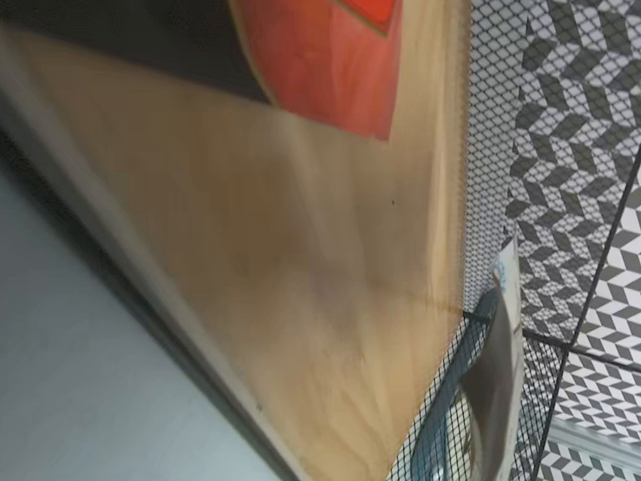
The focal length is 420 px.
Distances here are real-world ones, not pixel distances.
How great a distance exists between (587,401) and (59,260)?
0.73 m

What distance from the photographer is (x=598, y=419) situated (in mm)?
597

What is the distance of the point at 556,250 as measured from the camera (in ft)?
1.32

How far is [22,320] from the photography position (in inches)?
3.48

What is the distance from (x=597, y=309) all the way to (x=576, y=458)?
0.37 meters

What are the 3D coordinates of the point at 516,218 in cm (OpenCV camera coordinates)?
(20.3, -2.3, 40.8)

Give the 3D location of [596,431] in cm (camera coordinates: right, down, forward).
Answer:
(48.4, 31.7, 62.0)

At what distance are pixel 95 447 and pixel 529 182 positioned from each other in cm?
37.4

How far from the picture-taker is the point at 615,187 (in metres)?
0.33

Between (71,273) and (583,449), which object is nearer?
(71,273)

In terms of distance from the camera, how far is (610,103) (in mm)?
292

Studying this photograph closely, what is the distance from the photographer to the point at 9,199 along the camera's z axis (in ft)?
0.27

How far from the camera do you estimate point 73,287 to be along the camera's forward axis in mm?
93

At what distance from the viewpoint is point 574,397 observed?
23.36 inches

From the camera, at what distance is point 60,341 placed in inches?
3.72

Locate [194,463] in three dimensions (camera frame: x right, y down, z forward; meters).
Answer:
(-0.036, 0.063, 0.134)

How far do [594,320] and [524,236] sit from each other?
0.547 feet

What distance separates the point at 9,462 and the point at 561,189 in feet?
1.29

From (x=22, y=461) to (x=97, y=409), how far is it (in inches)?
0.56
